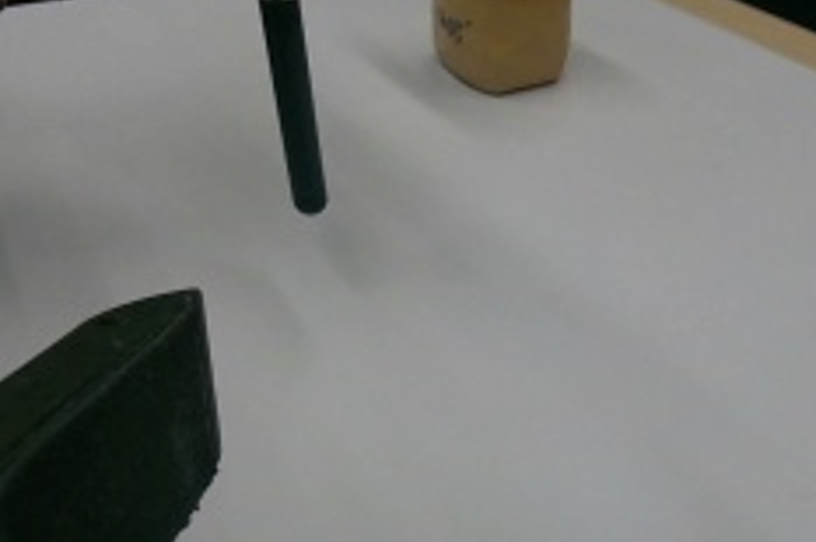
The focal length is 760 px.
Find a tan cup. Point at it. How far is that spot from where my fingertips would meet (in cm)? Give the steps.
Where the fingertips would meet: at (577, 312), depth ≈ 11.2 cm
Tan cup: at (499, 5), depth ≈ 39.4 cm
Ahead = object depth - fingertip depth = 39.4 - 11.2 = 28.2 cm
Right of the fingertips ≈ -1.8 cm
Down from the fingertips ≈ -14.3 cm
Straight-line distance = sqrt(ahead^2 + right^2 + down^2) = sqrt(28.2^2 + (-1.8)^2 + (-14.3)^2) = 31.7 cm
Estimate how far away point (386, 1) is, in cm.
53.2
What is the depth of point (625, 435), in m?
0.242
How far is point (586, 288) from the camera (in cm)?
29.8
